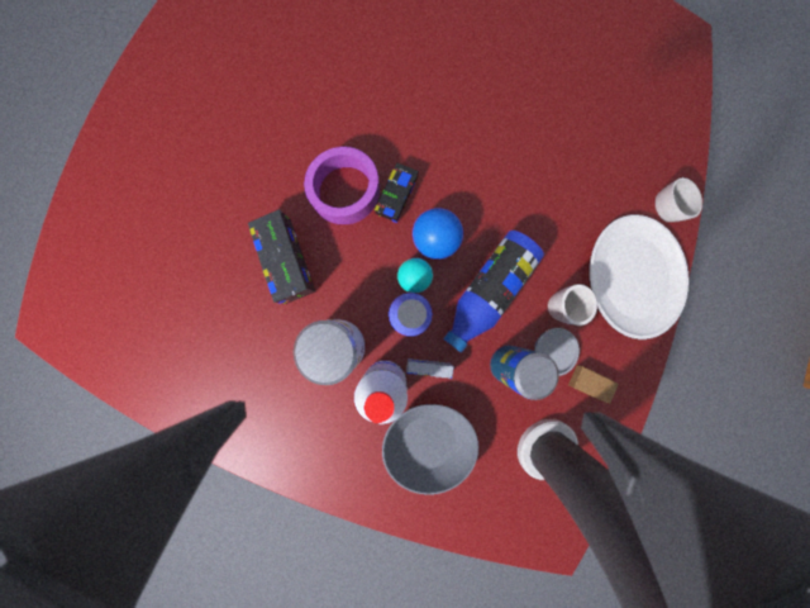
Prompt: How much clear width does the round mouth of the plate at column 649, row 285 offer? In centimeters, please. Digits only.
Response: 18.1

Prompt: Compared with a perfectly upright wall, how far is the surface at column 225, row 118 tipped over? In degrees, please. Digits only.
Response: 90

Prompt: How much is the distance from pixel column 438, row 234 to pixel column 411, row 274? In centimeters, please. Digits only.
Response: 6.0

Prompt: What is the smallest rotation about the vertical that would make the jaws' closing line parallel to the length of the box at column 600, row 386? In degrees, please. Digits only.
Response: 23

